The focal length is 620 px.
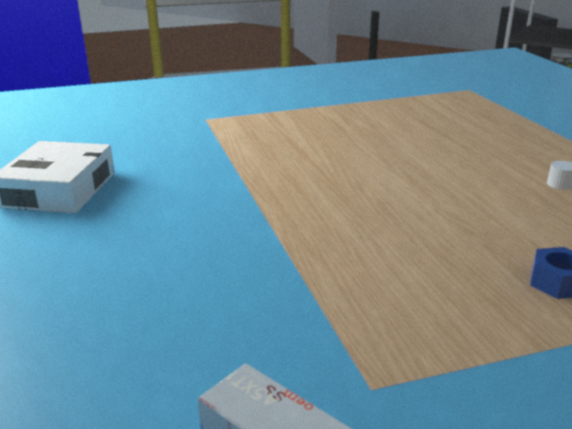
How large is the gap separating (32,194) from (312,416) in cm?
33.0

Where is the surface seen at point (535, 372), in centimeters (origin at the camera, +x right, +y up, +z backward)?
(12.9, -8.2, -32.6)

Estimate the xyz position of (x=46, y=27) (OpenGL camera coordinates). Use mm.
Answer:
(-655, 511, -1688)

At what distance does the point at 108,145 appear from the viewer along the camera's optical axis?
53.9 cm

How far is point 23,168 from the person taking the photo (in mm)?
495

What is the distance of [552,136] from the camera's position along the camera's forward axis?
627 millimetres

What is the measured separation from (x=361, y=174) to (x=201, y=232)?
0.17m

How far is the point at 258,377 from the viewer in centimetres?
26.8

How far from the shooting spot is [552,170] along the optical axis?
51.9cm

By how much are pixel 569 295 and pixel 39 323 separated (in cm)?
32.0

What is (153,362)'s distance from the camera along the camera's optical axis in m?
0.33

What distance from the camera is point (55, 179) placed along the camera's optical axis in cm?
47.6

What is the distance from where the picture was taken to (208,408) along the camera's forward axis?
25.4 centimetres

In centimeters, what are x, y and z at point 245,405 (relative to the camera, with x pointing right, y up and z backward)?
(-1.7, -7.9, -25.3)

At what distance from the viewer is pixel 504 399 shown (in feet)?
1.01

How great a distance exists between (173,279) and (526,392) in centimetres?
21.9
